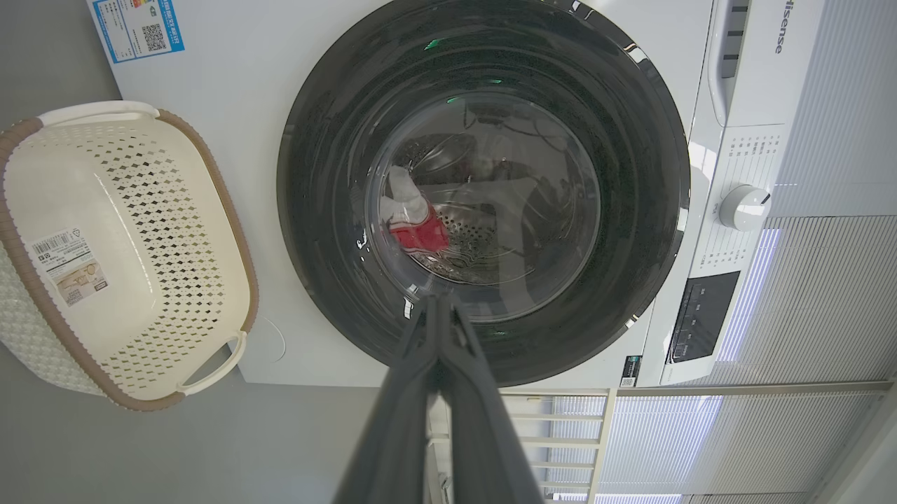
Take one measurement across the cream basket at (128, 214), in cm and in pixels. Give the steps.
Real size ≈ 28.4 cm
Opposite edges: (128, 101), (128, 407)
Size in the image = 407 − 101 = 306 px
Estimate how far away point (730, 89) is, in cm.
32.1
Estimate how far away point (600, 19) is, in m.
0.282
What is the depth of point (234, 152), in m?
0.405
